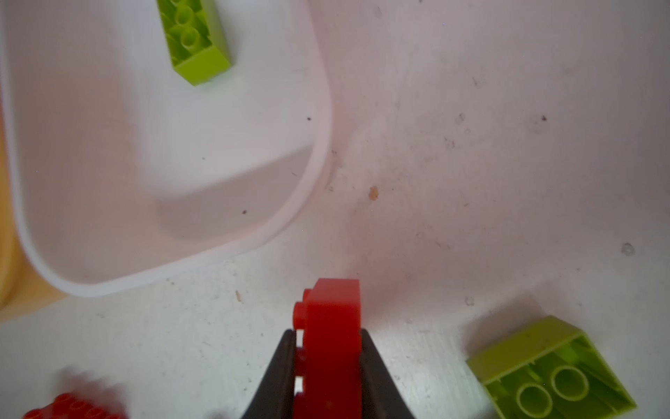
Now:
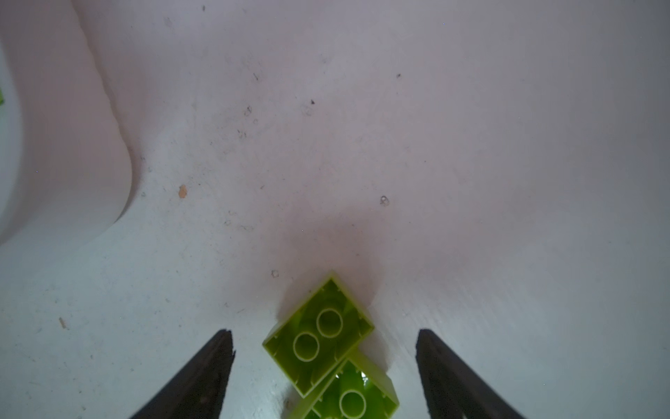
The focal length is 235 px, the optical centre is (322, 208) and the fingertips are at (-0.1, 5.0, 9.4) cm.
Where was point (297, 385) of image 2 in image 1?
out of view
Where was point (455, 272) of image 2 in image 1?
out of view
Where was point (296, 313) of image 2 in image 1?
[529, 362]
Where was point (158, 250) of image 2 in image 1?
[340, 248]
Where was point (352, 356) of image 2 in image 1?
out of view
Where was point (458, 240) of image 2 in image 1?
out of view
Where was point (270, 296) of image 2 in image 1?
[460, 324]
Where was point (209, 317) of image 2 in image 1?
[387, 329]
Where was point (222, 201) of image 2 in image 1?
[417, 211]
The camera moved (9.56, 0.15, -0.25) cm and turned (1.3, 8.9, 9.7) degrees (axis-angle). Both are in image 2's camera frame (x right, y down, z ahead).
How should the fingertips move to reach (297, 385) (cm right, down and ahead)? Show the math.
Same point in image 1: out of view, so can't triangulate
Estimated depth ≈ 11.7 cm
Right of the camera ≈ -1.2 cm
Down from the camera ≈ 8.3 cm
From the fingertips = (right, down, depth) - fingertips = (-1.2, 8.3, 11.7) - (-0.1, 5.0, 9.4) = (-1.1, 3.3, 2.3) cm
Is that point where the fingertips would close? no
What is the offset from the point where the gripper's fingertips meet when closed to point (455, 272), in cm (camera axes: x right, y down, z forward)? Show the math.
Same point in image 1: out of view, so can't triangulate
Estimated depth ≈ 13.4 cm
Right of the camera ≈ 7.6 cm
Down from the camera ≈ 3.5 cm
From the fingertips = (right, down, depth) - fingertips = (7.6, 3.5, 13.4) - (-0.1, 5.0, 9.4) = (7.7, -1.5, 4.0) cm
Is that point where the fingertips would close? no
